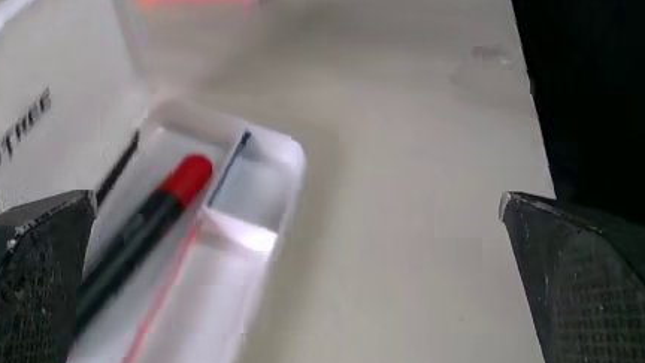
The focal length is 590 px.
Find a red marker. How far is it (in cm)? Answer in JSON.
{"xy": [145, 229], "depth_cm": 25.6}
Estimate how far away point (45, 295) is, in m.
0.079
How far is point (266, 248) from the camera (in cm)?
27.4
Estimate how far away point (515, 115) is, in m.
0.384
